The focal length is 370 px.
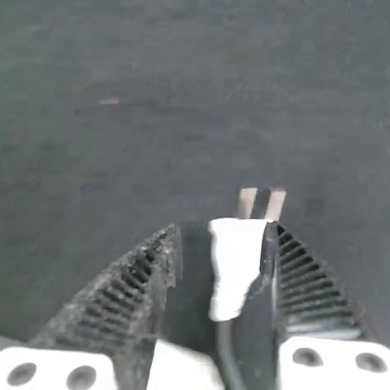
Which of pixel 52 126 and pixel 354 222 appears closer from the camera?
pixel 52 126

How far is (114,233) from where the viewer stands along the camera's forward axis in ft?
0.438

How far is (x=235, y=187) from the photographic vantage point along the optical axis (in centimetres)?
14.2

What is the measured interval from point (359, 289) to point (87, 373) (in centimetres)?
13.2

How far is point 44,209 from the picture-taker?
0.126 meters

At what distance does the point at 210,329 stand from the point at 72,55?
0.113 metres

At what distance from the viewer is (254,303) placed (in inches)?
5.98

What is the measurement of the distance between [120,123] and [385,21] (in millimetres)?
114

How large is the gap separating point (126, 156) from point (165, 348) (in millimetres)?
76

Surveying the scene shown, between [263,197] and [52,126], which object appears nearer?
[52,126]

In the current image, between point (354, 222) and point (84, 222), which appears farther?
point (354, 222)

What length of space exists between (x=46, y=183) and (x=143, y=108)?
0.041 meters

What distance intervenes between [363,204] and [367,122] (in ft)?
0.115

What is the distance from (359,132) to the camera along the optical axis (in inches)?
5.98

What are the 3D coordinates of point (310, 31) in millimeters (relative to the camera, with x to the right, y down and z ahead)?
(44, -62, 139)

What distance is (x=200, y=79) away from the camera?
132 millimetres

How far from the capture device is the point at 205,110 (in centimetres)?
13.4

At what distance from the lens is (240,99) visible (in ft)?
0.449

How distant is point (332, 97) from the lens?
146mm

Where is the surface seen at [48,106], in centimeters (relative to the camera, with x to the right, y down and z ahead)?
(-4.8, -2.9, 12.1)

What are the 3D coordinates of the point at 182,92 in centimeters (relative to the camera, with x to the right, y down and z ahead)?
(-0.4, -3.7, 13.1)
